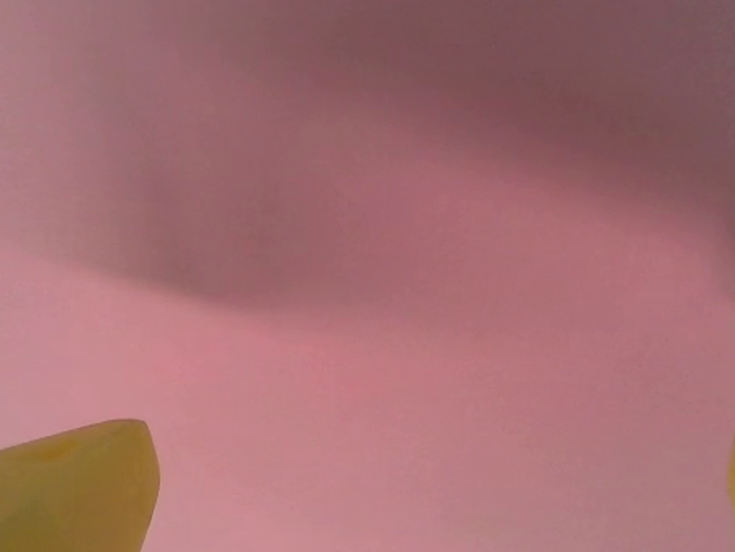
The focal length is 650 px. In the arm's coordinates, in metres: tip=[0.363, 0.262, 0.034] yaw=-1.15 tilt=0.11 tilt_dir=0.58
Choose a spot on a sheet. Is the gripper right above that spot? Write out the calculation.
Sheet: pixel (440, 234)
Where the gripper would land: (445, 367)
Offset right in the picture ≈ -0.002 m
Offset up in the picture ≈ 0.026 m
Picture right, in the arm's axes = (cos(yaw), sin(yaw)) = (cos(-1.15), sin(-1.15)) = (0.408, -0.913)
Picture up, in the arm's axes = (-sin(yaw), cos(yaw)) = (0.913, 0.408)
Move = offset right · picture right + offset up · picture up = -0.002 · (0.408, -0.913) + 0.026 · (0.913, 0.408) = (0.023, 0.012) m
New position = tip + move = (0.363, 0.262) + (0.023, 0.012) = (0.386, 0.274) m
Distance to move = √(0.023² + 0.012²) = 0.026 m
Lined up (within 0.02 m)? 0.026 ≥ 0.02, so no
